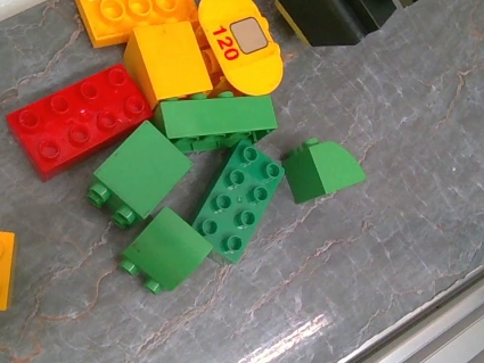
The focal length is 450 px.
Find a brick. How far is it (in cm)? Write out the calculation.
Location: (240, 200)
Opposite edges: (213, 186), (262, 214)
Apparent span = √((262 − 213)² + (214 − 186)²) = 56 px
Physical span ≈ 3.2 cm
Depth = focal length × physical span / apparent span = 450 × 3.2 / 56 = 25.7 cm
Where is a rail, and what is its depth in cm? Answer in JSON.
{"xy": [457, 333], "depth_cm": 31.9}
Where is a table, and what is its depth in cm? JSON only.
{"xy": [411, 186], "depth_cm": 31.9}
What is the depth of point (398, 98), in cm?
32.5
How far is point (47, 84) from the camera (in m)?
0.23
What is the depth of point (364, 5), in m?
0.23
